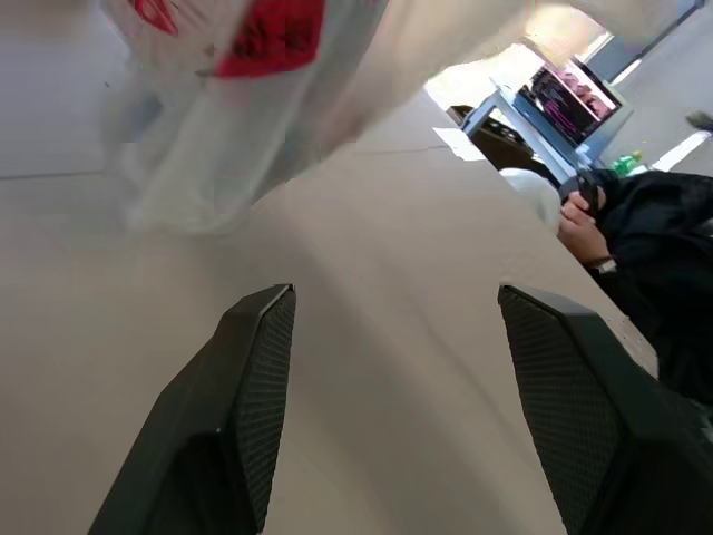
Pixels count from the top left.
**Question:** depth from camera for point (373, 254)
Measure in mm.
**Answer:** About 316 mm.

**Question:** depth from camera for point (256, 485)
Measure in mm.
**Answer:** About 68 mm.

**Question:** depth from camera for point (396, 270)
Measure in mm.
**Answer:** About 321 mm.

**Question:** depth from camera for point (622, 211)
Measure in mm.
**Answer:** About 898 mm.

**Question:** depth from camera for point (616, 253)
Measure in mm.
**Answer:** About 875 mm.

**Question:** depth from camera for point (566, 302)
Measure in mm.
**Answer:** About 84 mm.

